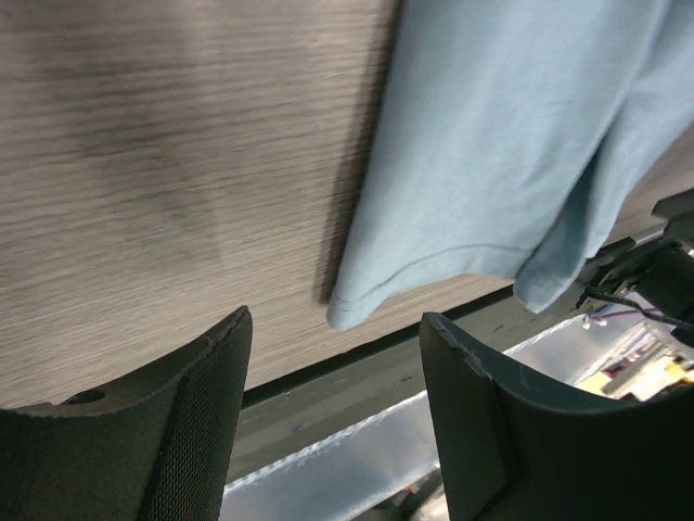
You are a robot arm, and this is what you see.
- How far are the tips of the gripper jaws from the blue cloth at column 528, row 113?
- 11.5 centimeters
